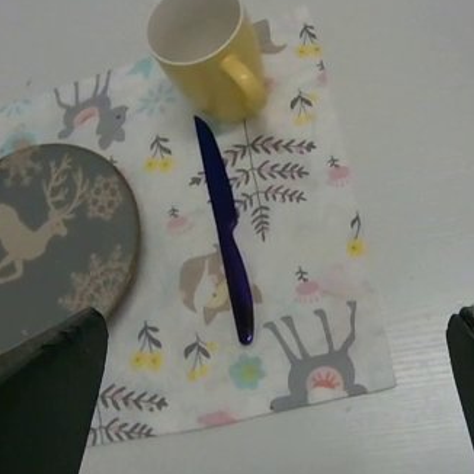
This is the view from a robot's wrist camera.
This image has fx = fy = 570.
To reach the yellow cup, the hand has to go left.
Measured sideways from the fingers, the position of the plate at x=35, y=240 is 216 millimetres left.
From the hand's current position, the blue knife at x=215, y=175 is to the left.
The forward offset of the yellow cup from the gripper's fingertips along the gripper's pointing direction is 354 millimetres.
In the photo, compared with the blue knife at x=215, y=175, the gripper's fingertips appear lower.
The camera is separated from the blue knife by 490 millimetres.
